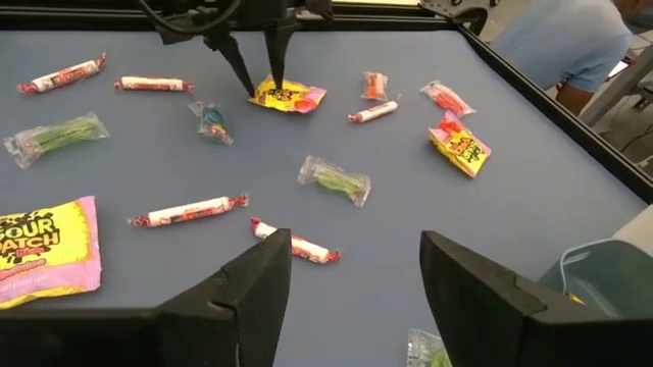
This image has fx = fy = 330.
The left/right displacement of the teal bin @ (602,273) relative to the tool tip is 23.3 cm right.
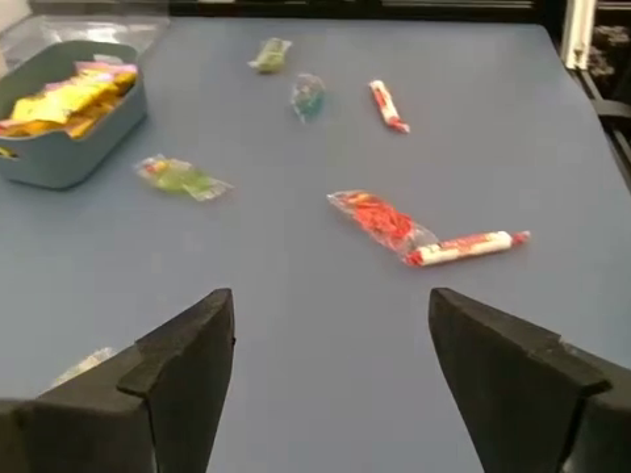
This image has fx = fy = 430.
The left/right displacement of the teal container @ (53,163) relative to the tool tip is 19.6 cm left.
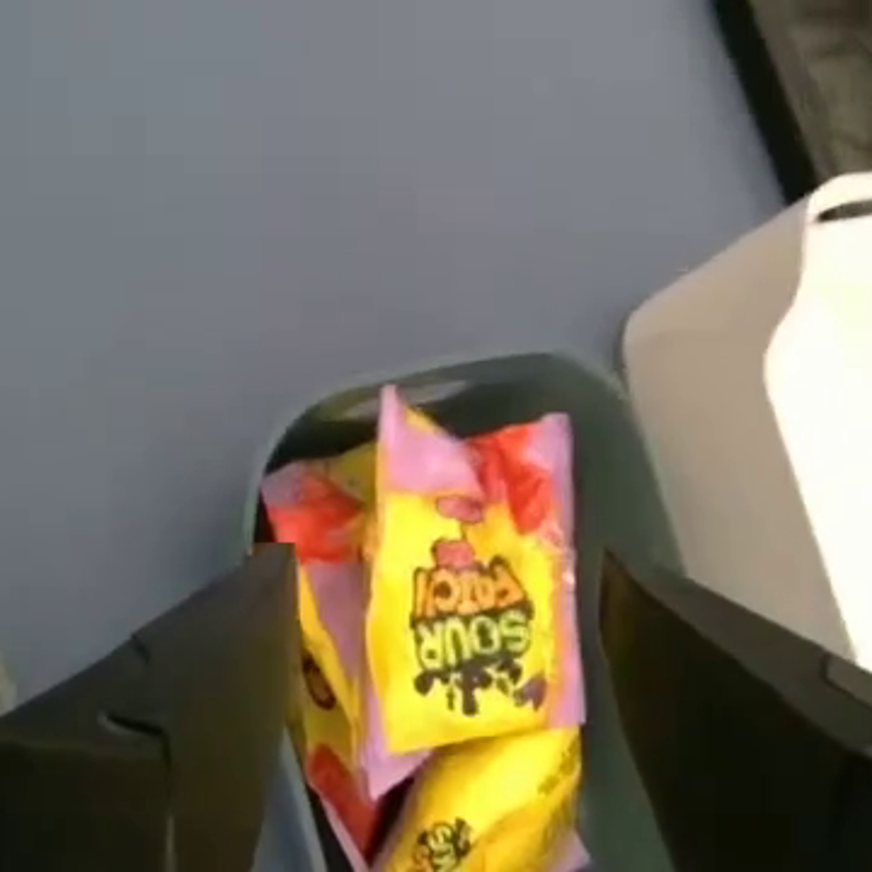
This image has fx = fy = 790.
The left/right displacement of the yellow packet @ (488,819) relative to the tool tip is 1.3 cm right.
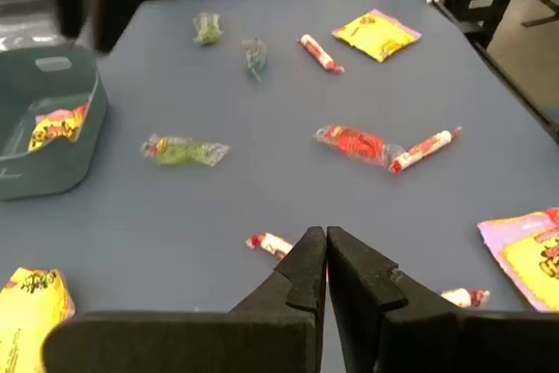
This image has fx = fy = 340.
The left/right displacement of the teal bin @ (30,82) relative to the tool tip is 28.5 cm left.
